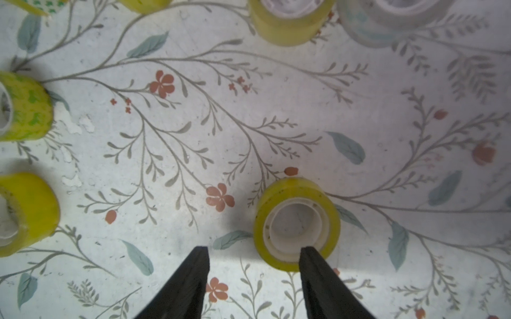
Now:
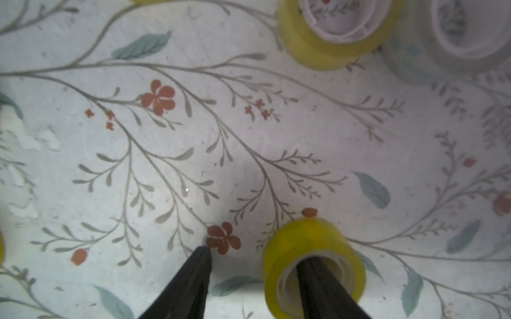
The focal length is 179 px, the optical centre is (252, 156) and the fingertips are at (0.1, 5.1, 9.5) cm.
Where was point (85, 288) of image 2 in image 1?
[116, 242]
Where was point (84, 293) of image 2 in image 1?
[115, 247]
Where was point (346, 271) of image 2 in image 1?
[321, 216]
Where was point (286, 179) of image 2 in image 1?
[268, 142]
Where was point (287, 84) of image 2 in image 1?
[261, 61]
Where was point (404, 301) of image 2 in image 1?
[391, 254]
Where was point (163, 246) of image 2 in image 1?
[172, 206]
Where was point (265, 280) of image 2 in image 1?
[253, 230]
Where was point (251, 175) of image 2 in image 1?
[238, 141]
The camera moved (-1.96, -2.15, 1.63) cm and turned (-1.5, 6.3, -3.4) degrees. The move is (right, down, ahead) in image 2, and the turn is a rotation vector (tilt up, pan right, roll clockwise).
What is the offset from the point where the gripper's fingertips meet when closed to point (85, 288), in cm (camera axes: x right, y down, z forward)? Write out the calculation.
In image 1: (116, 242)
Lens distortion: small
Without the rotation = (116, 242) rotated by (1.5, -6.3, 3.4) degrees = (79, 235)
Disparity in y = 235 - 288 = -53 px
Pixels from centre = 235 - 156 = 79 px
Depth = (focal length * move down - pixels from centre * move ahead) / disparity = (179 * (-2.15) - 79 * 1.63) / (-53) = (-384.85 - 128.77) / (-53) = -513.62 / (-53) = 9.7 cm
Right of the camera ~ -9.1 cm
Down from the camera ~ 6.7 cm
Offset = (right, down, depth) - fingertips = (-9.1, 6.7, 9.7) - (0.1, 5.1, 9.5) = (-9.2, 1.6, 0.2) cm
Between the fingers? no
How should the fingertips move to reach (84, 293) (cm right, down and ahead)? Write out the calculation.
In image 1: (115, 247)
Lens distortion: small
Without the rotation = (115, 247) rotated by (1.5, -6.3, 3.4) degrees = (77, 240)
Disparity in y = 240 - 293 = -53 px
Pixels from centre = 240 - 156 = 84 px
Depth = (focal length * move down - pixels from centre * move ahead) / disparity = (179 * (-2.15) - 84 * 1.63) / (-53) = (-384.85 - 136.92) / (-53) = -521.77 / (-53) = 9.8 cm
Right of the camera ~ -9.3 cm
Down from the camera ~ 7.1 cm
Offset = (right, down, depth) - fingertips = (-9.3, 7.1, 9.8) - (0.1, 5.1, 9.5) = (-9.4, 2.0, 0.3) cm
Between the fingers? no
